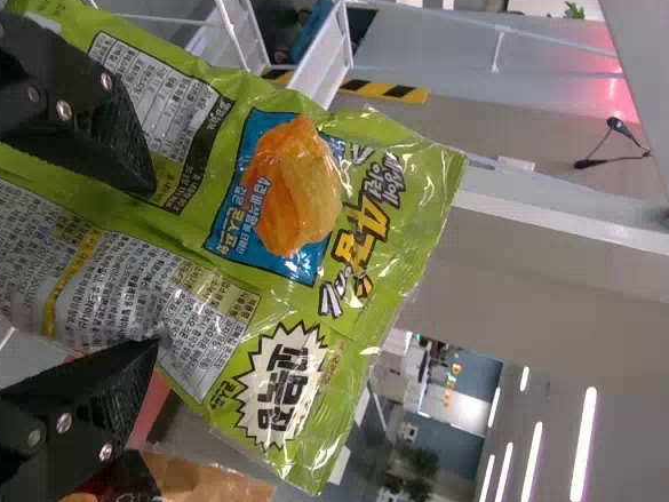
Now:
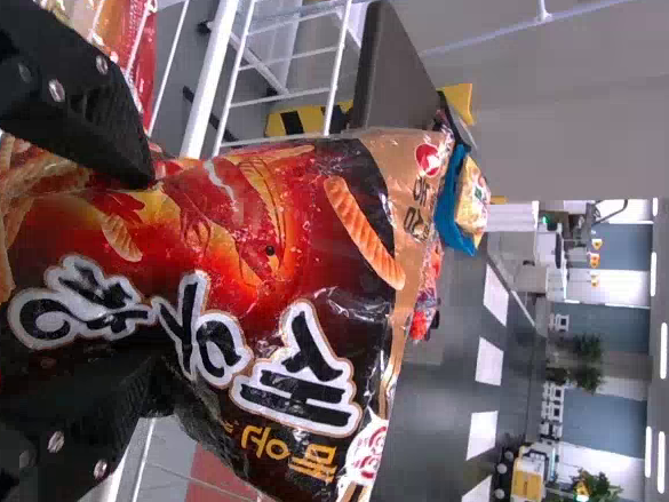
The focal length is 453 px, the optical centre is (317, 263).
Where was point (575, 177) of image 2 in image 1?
[446, 322]
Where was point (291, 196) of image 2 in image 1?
moved
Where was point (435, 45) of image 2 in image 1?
hidden
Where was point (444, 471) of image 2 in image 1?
out of view
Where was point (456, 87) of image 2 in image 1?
hidden
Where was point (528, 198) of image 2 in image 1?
[404, 326]
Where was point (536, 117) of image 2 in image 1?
[425, 263]
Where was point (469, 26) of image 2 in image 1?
hidden
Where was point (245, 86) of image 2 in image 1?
hidden
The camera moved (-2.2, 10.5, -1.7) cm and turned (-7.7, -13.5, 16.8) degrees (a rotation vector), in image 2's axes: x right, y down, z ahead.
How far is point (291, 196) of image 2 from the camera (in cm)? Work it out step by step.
In image 1: it moved, so can't triangulate
Depth: about 14.5 cm
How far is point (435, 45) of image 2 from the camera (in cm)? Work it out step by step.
In image 1: hidden, so can't triangulate
Depth: about 141.0 cm
